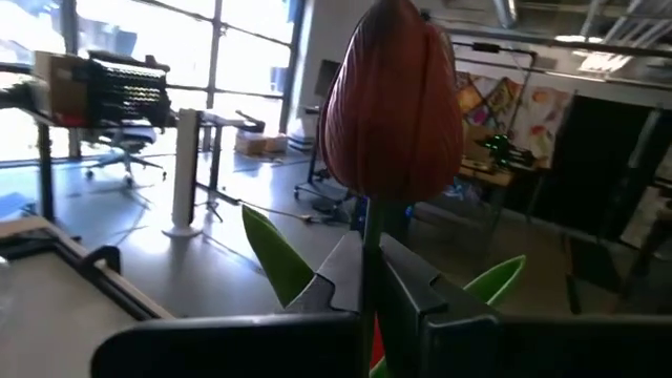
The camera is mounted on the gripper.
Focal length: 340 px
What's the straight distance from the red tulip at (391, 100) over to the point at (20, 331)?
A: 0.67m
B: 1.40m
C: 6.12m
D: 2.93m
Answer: A: 0.67m
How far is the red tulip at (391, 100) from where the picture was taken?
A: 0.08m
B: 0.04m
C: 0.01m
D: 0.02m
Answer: A: 0.08m
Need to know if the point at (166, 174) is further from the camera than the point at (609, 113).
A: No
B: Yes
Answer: A: No
